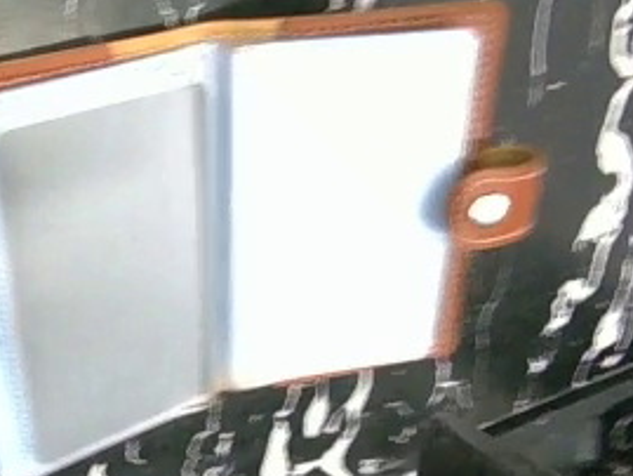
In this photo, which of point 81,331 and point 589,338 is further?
point 589,338

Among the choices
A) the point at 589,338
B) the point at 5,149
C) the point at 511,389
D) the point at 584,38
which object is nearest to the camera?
the point at 5,149

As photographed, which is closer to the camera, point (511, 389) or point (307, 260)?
point (307, 260)

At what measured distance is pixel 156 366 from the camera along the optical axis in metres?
0.230

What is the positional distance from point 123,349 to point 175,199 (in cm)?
3.9

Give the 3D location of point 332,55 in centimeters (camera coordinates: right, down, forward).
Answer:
(0.3, -4.2, 22.0)

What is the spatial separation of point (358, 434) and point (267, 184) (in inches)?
4.96

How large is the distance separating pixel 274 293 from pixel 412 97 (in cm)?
5.9

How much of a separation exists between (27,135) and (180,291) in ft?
0.193

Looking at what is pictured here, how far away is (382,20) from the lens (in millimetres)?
225

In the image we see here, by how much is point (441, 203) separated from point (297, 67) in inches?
2.15

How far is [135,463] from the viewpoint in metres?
0.254

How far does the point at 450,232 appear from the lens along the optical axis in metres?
0.249

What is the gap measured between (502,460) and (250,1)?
0.457 ft

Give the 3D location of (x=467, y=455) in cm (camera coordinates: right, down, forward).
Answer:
(2.1, 3.0, 13.2)

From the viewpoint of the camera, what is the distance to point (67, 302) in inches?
8.06

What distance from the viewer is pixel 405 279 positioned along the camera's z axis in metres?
0.253

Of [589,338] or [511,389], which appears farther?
[589,338]

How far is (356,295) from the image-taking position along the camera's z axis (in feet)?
0.822

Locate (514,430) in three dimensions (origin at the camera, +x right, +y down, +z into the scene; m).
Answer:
(0.081, 0.080, 0.394)

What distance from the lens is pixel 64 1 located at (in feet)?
0.629

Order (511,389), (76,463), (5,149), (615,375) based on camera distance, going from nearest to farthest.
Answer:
(5,149)
(76,463)
(511,389)
(615,375)

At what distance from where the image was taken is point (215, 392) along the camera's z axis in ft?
0.821
